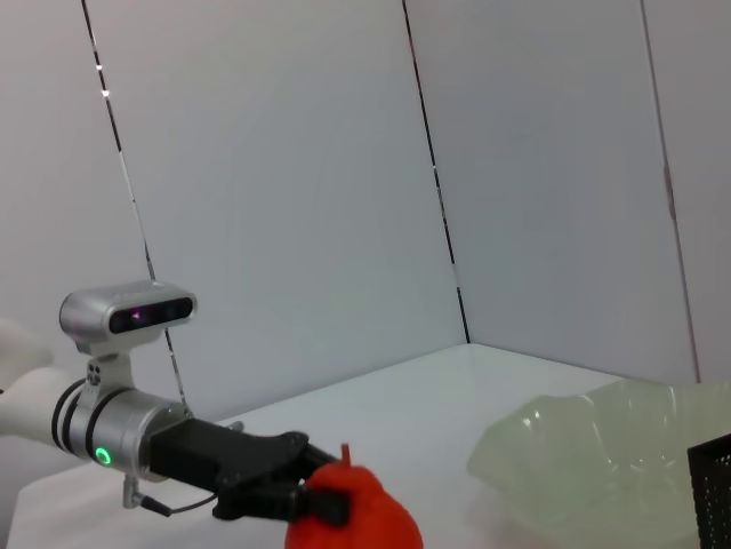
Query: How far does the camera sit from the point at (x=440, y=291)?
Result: 98.5 centimetres
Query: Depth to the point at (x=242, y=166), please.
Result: 87.0 centimetres
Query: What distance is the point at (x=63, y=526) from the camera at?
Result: 63.0 centimetres
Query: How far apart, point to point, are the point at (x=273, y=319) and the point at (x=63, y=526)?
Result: 35.0 centimetres
